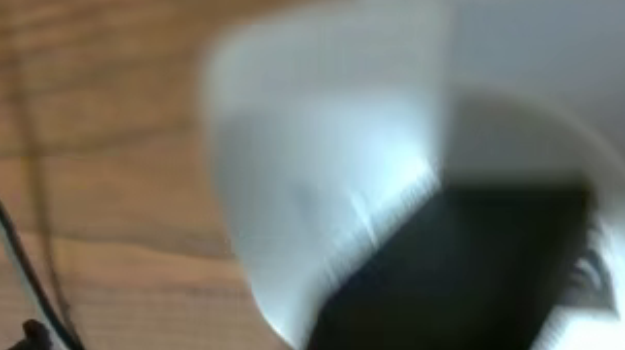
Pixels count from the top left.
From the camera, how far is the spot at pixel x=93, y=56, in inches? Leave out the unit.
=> 6.8
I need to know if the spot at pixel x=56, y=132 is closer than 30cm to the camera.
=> Yes
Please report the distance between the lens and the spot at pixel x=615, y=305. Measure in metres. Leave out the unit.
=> 0.064
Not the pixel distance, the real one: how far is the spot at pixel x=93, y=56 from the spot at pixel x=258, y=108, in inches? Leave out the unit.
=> 4.3
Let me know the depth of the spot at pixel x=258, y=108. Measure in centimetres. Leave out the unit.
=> 7.6
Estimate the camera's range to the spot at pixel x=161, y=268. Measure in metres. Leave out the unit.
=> 0.202
